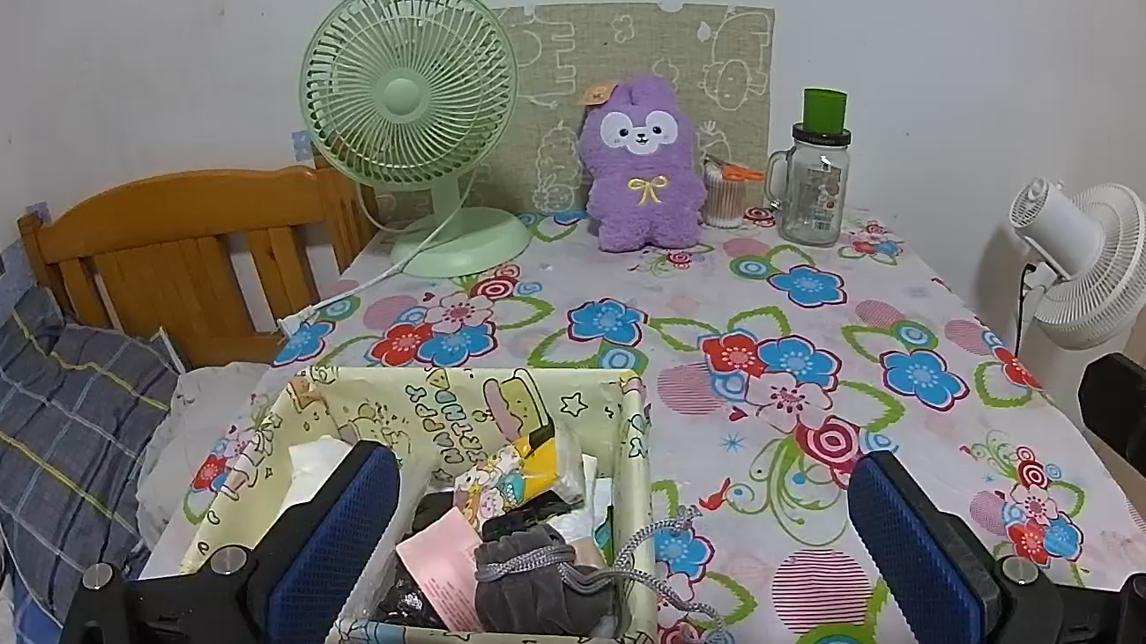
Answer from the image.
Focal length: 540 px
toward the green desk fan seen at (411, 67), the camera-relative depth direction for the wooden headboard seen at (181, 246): closer
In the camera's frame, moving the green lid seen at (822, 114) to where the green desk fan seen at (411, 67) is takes 42.5 cm left, 0.0 cm up and 13.4 cm back.
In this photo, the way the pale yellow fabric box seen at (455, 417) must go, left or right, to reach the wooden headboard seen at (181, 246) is left.
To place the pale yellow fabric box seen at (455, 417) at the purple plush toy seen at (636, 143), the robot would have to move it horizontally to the right in the image.
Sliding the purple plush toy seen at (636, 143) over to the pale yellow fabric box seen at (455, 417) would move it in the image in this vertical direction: down.
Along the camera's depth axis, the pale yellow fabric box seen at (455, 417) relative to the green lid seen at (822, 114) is closer.
